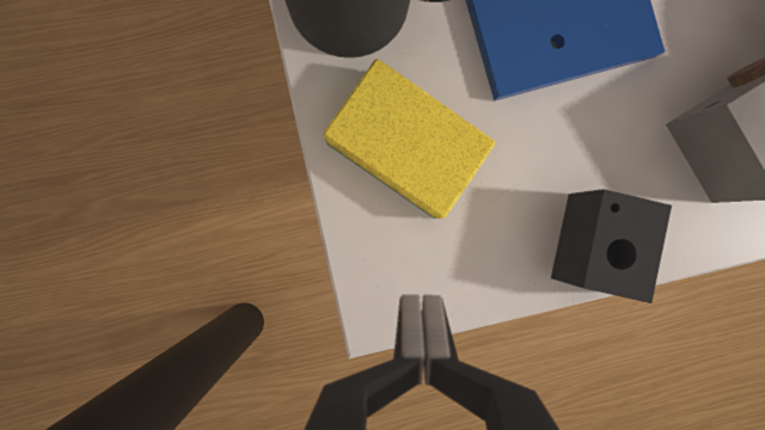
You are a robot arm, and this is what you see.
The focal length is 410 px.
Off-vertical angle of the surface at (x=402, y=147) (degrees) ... 90 degrees
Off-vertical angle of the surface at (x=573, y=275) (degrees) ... 0 degrees
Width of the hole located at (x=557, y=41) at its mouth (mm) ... 10mm
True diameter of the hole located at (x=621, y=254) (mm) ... 19mm
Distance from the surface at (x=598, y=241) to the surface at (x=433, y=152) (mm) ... 113mm
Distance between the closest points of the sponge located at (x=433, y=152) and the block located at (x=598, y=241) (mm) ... 67mm
